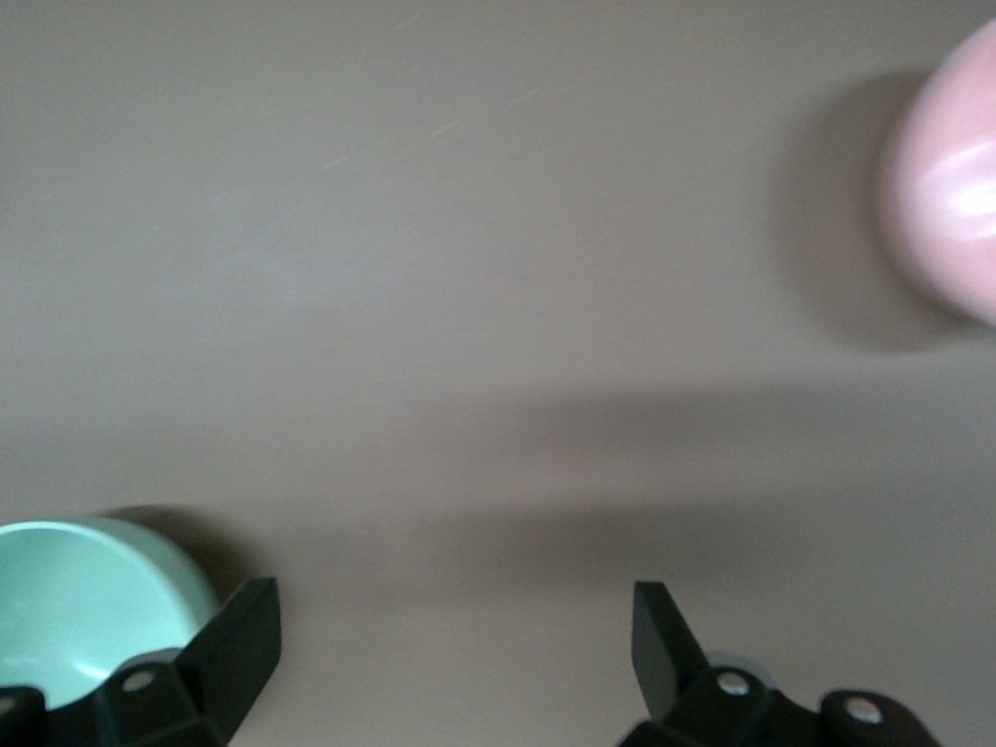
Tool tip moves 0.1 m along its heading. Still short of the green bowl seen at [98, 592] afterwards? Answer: Yes
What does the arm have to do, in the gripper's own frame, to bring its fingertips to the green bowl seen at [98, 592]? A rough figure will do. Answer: Left by 0.20 m; down by 0.07 m; forward by 0.15 m
